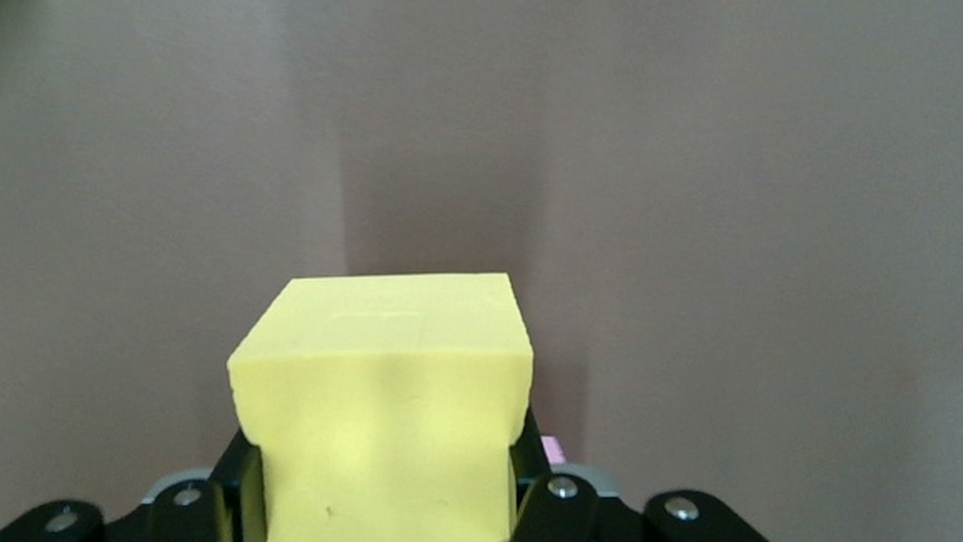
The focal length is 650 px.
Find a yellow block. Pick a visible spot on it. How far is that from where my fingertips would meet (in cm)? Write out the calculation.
Where the fingertips would meet: pixel (391, 429), depth ≈ 16.4 cm
Yellow block: pixel (384, 387), depth ≈ 12.9 cm
Forward = object depth − fingertip depth = 12.9 − 16.4 = -3.5 cm
Right of the fingertips ≈ 0.1 cm
Down from the fingertips ≈ -2.1 cm
Total distance = √(forward² + right² + down²) = √((-3.5)² + 0.1² + (-2.1)²) = 4.1 cm
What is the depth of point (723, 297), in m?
0.247
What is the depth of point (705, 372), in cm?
25.2
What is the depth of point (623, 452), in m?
0.256
